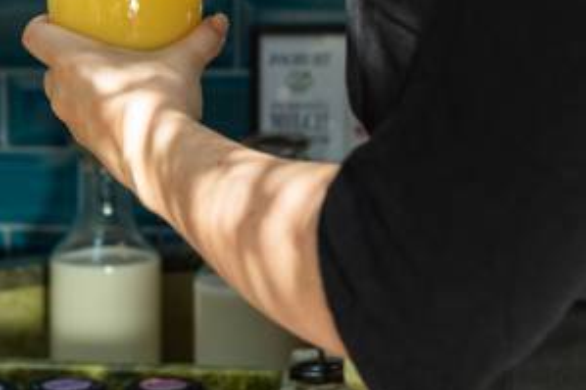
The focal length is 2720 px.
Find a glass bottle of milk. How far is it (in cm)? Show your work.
Position in the image: (104, 281)
Edge pixels: (91, 157), (108, 363)
Apparent size = √((108 − 91)² + (363 − 157)²) = 207 px
Actual size ≈ 18.6 cm
Depth = focal length × actual size ÷ apparent size = 2720 × 18.6 ÷ 207 = 244.4 cm
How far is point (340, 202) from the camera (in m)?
1.32
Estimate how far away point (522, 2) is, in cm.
127.1
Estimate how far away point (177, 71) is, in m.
1.49
